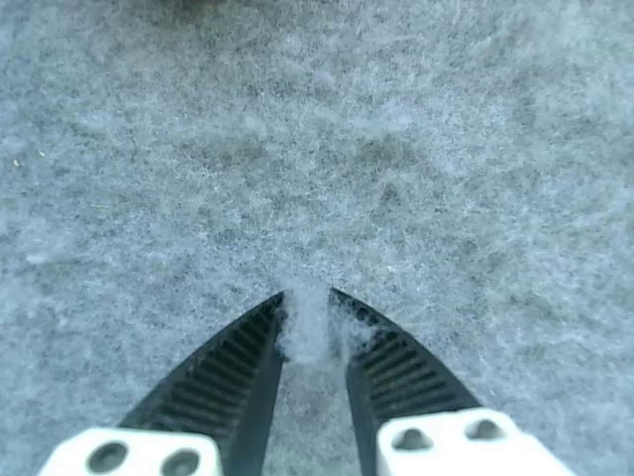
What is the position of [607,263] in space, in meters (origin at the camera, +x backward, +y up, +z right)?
(-0.132, -0.008, 0.086)

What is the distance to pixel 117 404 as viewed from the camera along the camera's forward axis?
135mm

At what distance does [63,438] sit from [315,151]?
0.115m

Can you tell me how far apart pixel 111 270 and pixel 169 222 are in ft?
0.076

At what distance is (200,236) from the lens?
5.42 inches

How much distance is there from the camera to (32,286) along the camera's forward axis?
0.139 metres

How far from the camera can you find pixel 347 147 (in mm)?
138

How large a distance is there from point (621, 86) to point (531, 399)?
9.8cm

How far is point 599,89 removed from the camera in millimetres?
136

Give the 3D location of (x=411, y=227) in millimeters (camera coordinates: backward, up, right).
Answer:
(-135, 3, 29)

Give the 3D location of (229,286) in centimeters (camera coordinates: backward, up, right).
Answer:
(-13.6, -1.5, -2.7)

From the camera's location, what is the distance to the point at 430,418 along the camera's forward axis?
7.9 centimetres

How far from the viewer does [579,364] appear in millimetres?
130

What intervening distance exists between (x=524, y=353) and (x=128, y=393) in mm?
118

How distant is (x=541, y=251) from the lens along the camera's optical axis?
133mm

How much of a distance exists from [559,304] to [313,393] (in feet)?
0.252

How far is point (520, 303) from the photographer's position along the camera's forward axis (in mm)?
132

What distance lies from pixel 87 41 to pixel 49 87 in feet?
0.064
